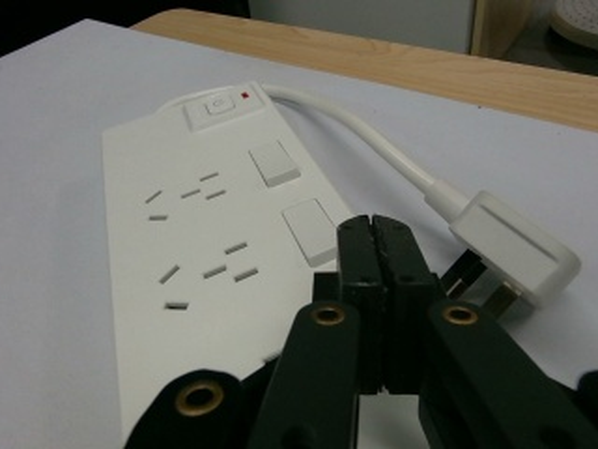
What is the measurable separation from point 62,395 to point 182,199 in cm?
7.9

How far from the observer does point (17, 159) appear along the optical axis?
261 millimetres

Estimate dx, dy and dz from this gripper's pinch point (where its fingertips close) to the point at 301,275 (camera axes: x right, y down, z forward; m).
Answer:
(-0.018, 0.010, 0.016)

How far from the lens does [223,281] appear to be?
132mm

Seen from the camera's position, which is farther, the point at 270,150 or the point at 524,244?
the point at 270,150

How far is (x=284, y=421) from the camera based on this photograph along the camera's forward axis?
0.164ft

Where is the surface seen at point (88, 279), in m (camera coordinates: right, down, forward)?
(-0.088, 0.023, 0.180)

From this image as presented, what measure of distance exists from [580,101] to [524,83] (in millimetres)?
38

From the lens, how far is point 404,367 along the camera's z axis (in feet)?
0.25

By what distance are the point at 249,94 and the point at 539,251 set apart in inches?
6.19

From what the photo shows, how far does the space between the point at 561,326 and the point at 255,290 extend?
10.0 cm

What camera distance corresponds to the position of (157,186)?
0.570 feet

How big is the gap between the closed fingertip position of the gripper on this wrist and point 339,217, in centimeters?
3.2

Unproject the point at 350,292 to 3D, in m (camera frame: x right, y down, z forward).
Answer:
(0.010, 0.013, 0.076)

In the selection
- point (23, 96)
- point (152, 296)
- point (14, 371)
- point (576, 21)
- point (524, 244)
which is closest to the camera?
point (524, 244)

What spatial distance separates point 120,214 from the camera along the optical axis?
6.52 inches

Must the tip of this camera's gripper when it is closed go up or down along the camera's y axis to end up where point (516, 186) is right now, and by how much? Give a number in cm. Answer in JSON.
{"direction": "up", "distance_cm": 2.3}

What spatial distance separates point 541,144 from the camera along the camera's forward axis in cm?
18.4

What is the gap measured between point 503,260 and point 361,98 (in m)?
0.16

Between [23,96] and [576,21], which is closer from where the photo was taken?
[23,96]

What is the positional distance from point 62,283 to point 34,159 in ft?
0.38

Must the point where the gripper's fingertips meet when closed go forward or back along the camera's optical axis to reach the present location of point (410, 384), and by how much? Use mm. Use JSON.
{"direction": "back", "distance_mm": 34}

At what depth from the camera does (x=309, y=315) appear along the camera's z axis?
7.1cm

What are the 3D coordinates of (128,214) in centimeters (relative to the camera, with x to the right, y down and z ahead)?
(-6.6, -0.4, 16.5)

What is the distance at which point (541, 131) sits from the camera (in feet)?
0.63

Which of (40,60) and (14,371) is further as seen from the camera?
(40,60)

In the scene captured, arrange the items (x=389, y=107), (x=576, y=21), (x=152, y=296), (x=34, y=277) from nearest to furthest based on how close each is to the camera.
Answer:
(x=152, y=296) < (x=34, y=277) < (x=389, y=107) < (x=576, y=21)
